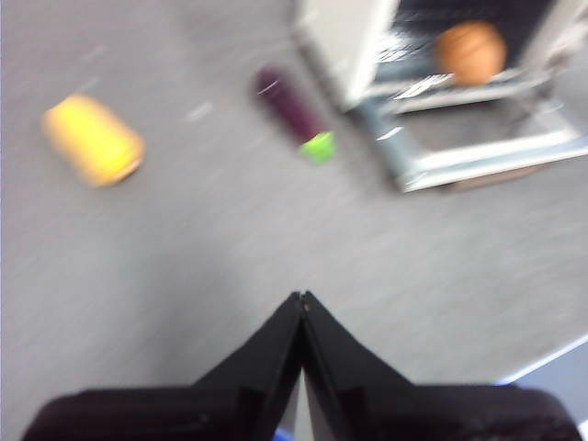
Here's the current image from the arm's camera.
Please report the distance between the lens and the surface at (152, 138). 509 millimeters
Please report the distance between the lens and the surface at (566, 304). 443 millimeters
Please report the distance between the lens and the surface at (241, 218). 454 millimeters
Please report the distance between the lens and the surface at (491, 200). 520 millimeters
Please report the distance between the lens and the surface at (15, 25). 613 millimeters
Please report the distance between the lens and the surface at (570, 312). 437 millimeters
